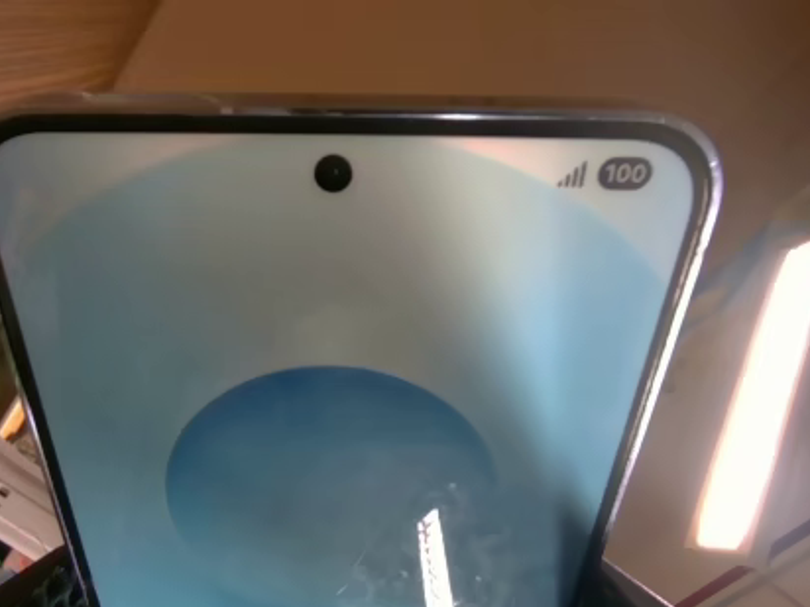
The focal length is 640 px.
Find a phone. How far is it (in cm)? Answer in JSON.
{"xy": [341, 303], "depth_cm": 6.8}
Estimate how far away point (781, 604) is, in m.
1.980
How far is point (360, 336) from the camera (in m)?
0.070
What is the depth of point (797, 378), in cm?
163.7
